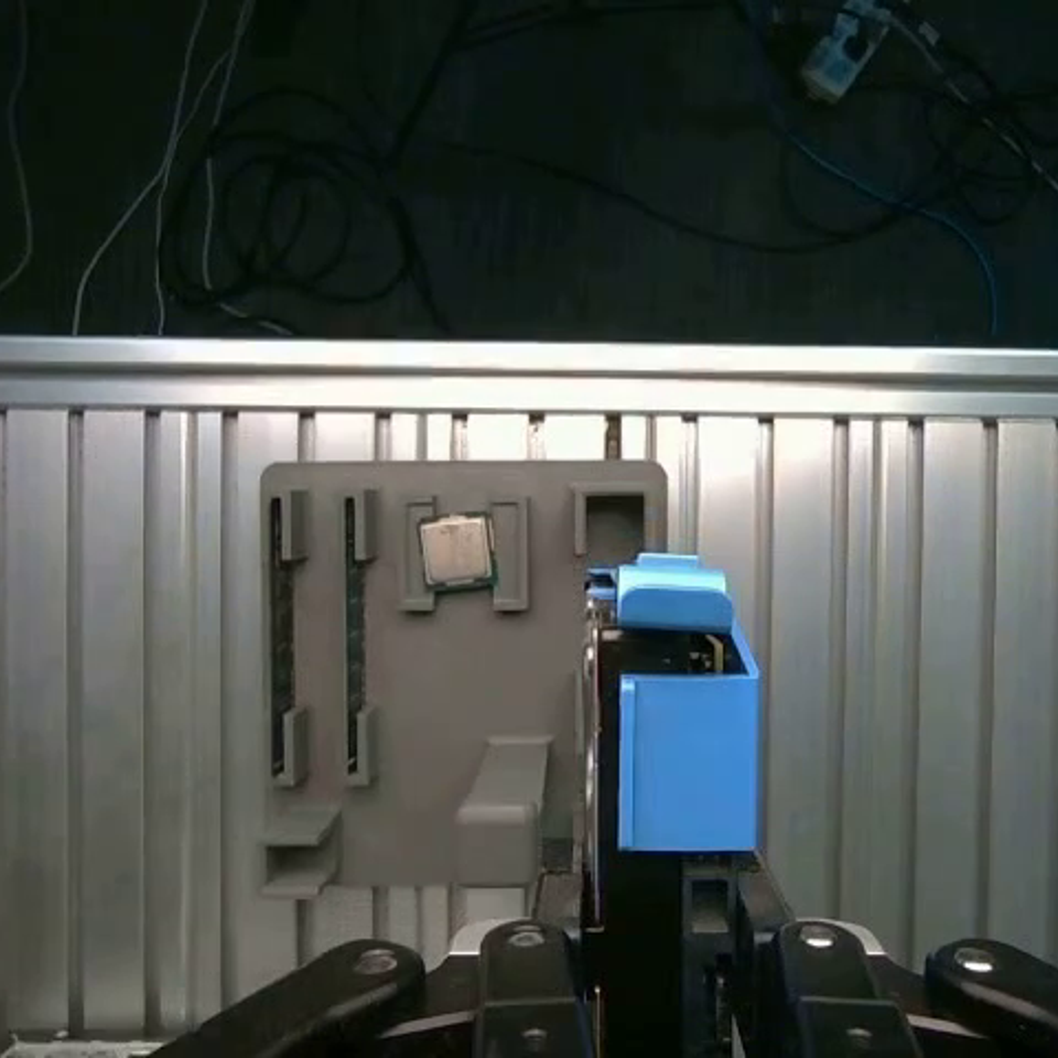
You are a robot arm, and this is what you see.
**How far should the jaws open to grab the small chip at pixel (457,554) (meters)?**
0.035

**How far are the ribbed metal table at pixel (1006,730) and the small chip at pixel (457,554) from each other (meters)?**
0.303

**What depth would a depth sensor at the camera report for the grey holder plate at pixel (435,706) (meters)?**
0.447

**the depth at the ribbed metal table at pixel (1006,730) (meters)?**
0.462

